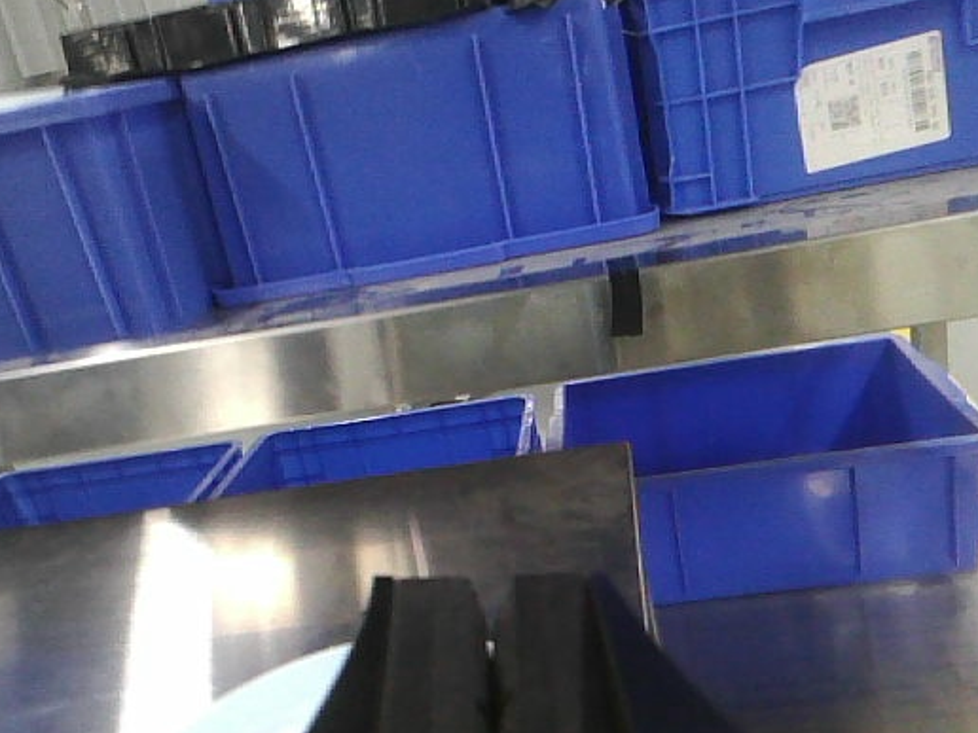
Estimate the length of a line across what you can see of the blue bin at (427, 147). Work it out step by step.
Physical size ≈ 29.8 cm
Endpoints: (212, 191), (632, 107)
Apparent size = √((632 − 212)² + (191 − 107)²) = 428 px
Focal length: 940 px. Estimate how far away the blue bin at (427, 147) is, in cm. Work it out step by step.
Depth = focal length × physical size ÷ apparent size = 940 × 29.8 ÷ 428 = 65.4 cm
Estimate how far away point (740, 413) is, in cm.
131.2
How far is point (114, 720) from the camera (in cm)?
41.2
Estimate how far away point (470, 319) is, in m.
0.56
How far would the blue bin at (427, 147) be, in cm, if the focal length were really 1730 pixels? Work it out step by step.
Depth = focal length × physical size ÷ apparent size = 1730 × 29.8 ÷ 428 = 120.5 cm
